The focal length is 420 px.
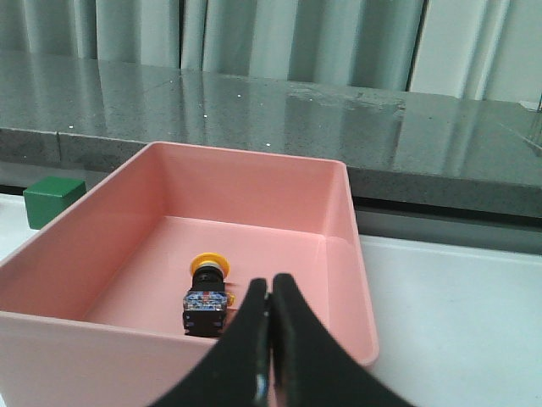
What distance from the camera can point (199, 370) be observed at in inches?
2.79

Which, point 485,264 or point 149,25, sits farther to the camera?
point 149,25

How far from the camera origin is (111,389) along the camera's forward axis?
0.819 ft

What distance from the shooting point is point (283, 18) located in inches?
41.38

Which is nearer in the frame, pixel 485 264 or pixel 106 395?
pixel 106 395

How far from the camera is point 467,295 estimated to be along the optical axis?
1.491ft

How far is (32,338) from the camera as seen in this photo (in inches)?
9.33

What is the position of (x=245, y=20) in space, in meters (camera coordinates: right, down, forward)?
(-0.060, -0.452, 1.098)

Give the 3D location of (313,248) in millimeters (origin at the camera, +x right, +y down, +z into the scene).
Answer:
(56, 67, 509)

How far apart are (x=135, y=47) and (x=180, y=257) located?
860mm

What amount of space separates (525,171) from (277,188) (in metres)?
0.330

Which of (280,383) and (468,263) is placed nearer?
(280,383)

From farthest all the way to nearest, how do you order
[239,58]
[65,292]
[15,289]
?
[239,58], [65,292], [15,289]

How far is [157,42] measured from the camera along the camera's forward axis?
109.3 cm

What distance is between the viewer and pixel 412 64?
109.2 cm

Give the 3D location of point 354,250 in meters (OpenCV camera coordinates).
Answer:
(0.070, 0.046, 0.338)

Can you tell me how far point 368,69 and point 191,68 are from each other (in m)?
0.469

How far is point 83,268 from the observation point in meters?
0.364

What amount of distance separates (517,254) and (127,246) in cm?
48.5

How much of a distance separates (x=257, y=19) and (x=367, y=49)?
297 millimetres

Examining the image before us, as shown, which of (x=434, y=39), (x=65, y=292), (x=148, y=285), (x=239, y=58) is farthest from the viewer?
(x=239, y=58)

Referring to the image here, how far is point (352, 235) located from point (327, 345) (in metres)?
0.284

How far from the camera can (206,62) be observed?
109.5 cm
